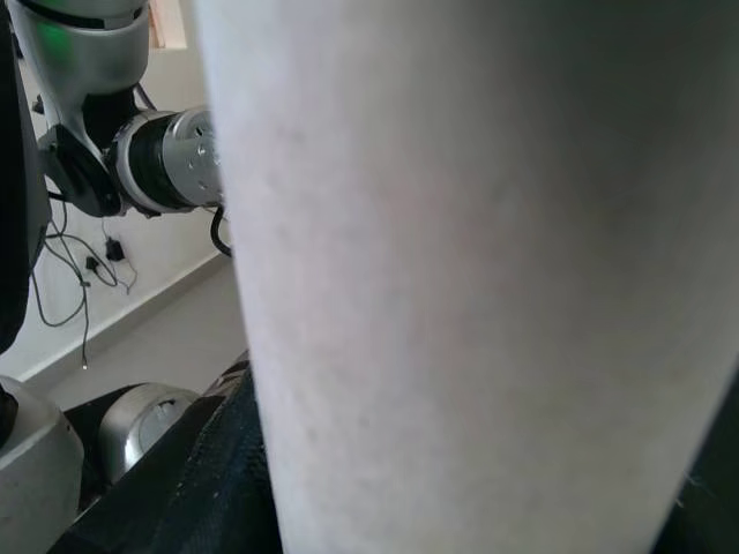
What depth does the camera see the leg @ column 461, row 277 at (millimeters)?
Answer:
~48 mm
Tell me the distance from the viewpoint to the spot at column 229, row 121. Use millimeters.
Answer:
~50 mm
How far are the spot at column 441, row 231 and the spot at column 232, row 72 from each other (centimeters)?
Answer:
~2.7 cm
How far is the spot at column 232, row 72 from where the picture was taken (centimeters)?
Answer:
~4.7 cm
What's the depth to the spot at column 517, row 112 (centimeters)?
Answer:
~4.2 cm
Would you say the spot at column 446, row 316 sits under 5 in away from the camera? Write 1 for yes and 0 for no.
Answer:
1
